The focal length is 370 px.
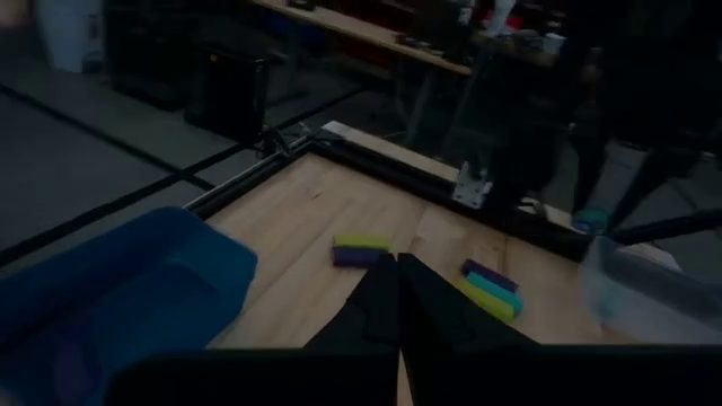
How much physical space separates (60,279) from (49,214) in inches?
66.13

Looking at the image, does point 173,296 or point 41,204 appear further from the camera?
point 41,204

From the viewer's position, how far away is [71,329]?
30.8 cm

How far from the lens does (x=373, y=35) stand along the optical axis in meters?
2.69

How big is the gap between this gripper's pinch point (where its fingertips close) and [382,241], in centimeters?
39.3

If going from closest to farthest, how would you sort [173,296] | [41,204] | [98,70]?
1. [173,296]
2. [41,204]
3. [98,70]

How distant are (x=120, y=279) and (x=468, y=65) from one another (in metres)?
2.57

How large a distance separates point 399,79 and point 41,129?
8.028 feet

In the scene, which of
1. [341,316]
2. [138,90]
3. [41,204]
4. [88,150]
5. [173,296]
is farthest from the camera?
[138,90]

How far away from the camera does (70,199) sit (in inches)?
65.63

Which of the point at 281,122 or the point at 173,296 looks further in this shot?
the point at 281,122

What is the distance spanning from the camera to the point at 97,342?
308 millimetres

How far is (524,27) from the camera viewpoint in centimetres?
249.7

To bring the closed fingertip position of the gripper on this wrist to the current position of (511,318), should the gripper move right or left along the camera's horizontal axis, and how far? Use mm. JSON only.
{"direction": "right", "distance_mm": 173}

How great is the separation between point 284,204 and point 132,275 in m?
0.22

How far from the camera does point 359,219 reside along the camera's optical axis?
558 mm

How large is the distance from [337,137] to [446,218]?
0.28m

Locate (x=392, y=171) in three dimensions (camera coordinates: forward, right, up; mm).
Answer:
(687, 54, 64)

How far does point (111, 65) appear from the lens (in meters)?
2.65

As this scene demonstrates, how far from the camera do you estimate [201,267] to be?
15.20 inches

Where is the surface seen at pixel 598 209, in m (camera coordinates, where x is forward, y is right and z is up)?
(0.326, 0.212, -0.003)

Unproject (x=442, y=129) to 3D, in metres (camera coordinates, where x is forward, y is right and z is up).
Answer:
(3.175, 0.690, 0.672)

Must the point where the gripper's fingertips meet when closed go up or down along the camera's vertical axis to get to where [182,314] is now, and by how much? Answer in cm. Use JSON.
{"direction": "down", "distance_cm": 8.5}

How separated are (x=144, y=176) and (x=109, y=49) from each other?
1.36 meters

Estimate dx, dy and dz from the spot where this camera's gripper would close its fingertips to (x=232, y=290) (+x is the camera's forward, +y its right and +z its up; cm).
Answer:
(24.0, -13.5, -6.2)

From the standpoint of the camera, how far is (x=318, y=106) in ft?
10.93

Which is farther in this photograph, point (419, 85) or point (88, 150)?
point (419, 85)
